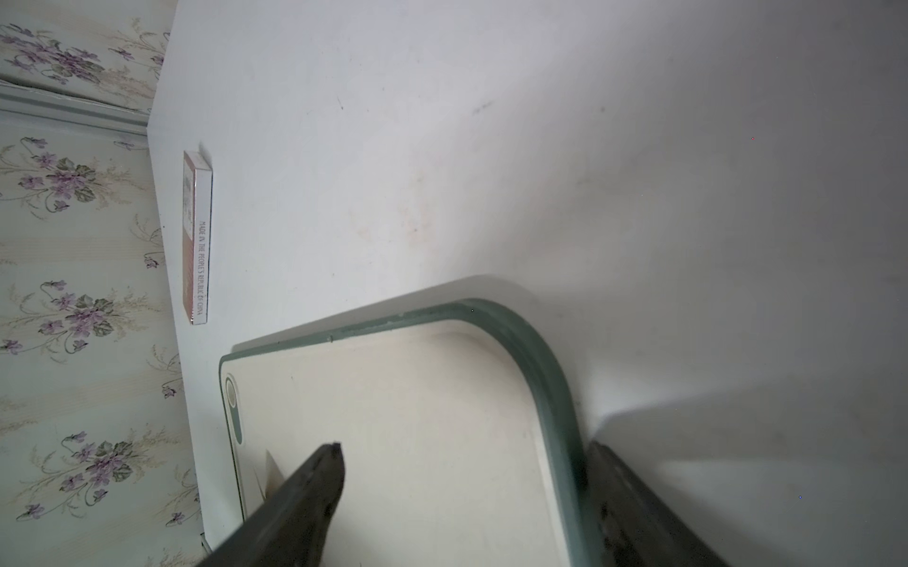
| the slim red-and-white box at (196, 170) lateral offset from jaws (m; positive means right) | -0.262 |
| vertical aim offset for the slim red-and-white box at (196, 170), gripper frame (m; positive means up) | +0.039 |
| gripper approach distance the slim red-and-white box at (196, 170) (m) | 0.269 |
